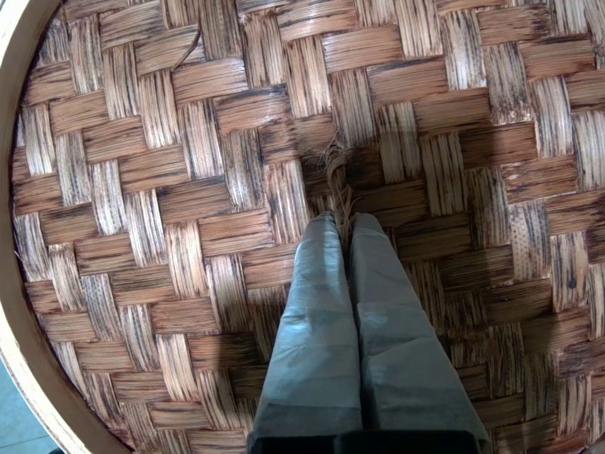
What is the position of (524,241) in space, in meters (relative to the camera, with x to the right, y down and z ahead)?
(0.078, 0.005, 0.142)

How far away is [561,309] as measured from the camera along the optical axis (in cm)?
14.4

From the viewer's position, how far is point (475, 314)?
0.485ft

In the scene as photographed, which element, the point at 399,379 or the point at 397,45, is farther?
the point at 397,45

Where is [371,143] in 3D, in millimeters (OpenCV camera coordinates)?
(24, -29, 142)

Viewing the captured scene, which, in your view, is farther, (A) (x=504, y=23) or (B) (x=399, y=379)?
(A) (x=504, y=23)

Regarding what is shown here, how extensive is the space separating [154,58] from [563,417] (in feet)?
0.664

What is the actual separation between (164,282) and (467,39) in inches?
5.54

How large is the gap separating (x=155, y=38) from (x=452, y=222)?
125 mm

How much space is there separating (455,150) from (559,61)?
0.142ft

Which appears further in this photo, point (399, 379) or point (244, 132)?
point (244, 132)

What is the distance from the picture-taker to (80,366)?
17.1 cm

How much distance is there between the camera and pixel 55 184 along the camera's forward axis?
16.1 centimetres

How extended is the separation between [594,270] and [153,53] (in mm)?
175

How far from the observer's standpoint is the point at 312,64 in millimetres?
141

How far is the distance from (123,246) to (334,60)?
0.349ft

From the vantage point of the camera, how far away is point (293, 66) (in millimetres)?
142

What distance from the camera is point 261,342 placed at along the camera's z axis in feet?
0.520

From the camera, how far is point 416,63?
0.137 m

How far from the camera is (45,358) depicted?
0.549 ft

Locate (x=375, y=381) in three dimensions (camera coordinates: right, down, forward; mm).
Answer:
(14, 30, 77)
